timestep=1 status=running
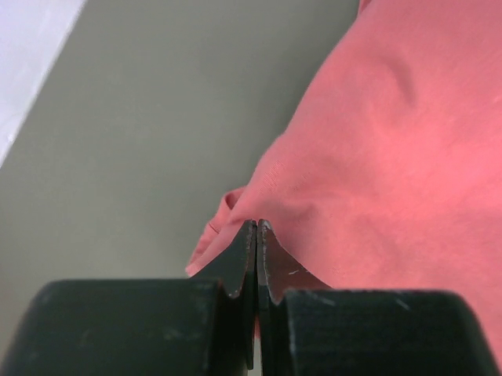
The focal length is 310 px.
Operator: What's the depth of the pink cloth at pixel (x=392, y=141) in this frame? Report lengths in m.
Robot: 0.135 metres
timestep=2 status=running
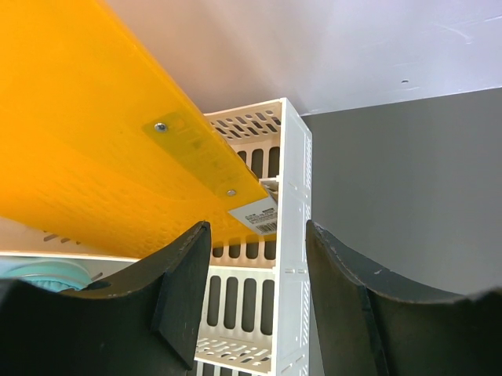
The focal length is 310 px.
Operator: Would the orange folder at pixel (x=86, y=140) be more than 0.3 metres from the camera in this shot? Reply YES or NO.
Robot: NO
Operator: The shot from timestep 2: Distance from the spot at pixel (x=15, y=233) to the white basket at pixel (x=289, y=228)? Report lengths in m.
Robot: 0.267 metres
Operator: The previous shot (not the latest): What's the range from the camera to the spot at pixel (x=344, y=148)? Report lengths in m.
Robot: 0.135 metres
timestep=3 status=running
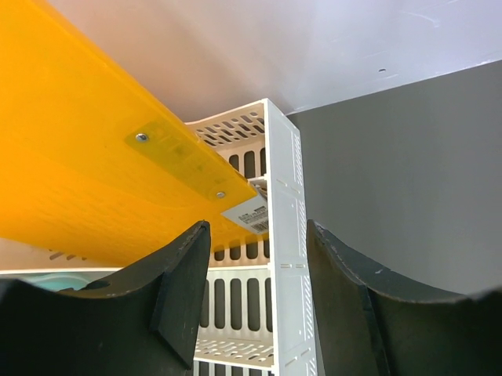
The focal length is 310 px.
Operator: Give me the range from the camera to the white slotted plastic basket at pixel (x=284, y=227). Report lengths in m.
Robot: 0.291 metres
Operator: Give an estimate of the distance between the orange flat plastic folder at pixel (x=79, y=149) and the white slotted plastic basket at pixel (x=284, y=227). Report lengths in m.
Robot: 0.182 metres
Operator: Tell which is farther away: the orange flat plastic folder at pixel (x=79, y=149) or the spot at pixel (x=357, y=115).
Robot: the spot at pixel (x=357, y=115)
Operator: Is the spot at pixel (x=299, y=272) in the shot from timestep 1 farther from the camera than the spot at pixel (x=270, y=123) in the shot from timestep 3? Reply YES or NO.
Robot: NO
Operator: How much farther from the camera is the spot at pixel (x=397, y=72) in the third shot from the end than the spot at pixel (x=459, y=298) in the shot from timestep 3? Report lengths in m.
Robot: 0.095 metres
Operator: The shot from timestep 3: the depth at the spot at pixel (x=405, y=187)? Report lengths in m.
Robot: 0.305 metres
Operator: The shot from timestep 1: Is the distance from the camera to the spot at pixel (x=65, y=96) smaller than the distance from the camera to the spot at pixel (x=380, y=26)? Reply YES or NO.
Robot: NO
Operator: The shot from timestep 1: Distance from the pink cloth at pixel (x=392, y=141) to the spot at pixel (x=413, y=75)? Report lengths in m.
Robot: 0.031 metres
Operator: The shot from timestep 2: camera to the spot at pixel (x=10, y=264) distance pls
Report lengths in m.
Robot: 0.267 metres
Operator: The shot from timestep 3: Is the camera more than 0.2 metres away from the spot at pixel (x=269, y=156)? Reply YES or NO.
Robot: YES
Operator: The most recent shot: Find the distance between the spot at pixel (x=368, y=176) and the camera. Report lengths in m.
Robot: 0.324 metres
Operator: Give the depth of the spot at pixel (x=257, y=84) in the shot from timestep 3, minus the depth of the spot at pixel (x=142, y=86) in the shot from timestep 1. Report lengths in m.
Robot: 0.106 metres
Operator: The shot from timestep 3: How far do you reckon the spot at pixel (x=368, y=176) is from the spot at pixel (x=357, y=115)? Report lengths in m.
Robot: 0.073 metres
